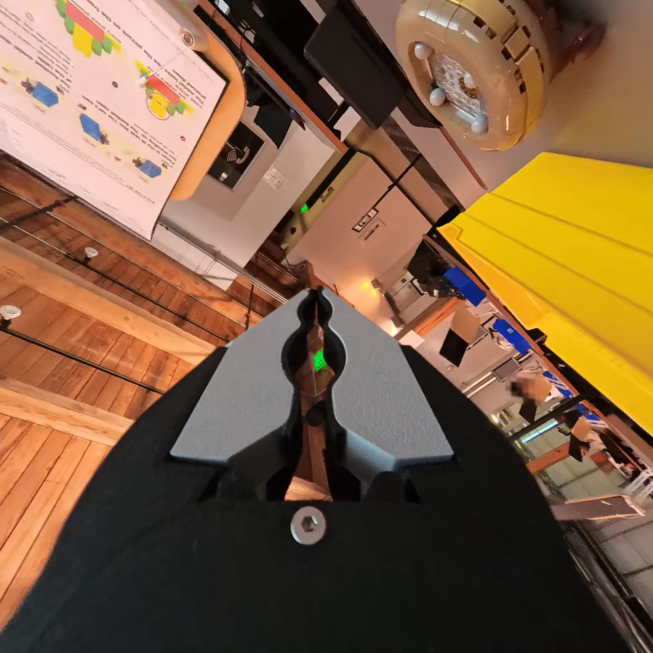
The distance between the camera and the point at column 416, row 50 comes out to 16.9 cm.
From where the picture was taken, the point at column 502, row 324 is about 267.8 cm away.
The distance between the lens and the point at column 499, row 204 is 25.8 cm.
Looking at the point at column 621, row 42 and the point at column 95, row 232, what sits nearer the lens is the point at column 621, row 42.
The point at column 416, row 50 and the point at column 621, row 42 sit about 9.6 cm from each other.
Along the camera's viewing axis, the point at column 294, row 179 is 426.5 cm out.
The depth of the point at column 190, row 27 is 29.4 cm.
